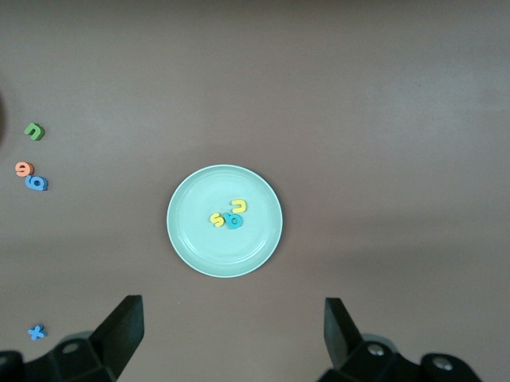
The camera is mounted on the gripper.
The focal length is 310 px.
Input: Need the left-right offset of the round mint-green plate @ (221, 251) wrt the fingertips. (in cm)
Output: left by 4.9 cm
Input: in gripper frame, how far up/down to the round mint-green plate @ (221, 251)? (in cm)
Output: down by 9.2 cm
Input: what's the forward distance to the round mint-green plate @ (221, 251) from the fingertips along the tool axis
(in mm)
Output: 387 mm
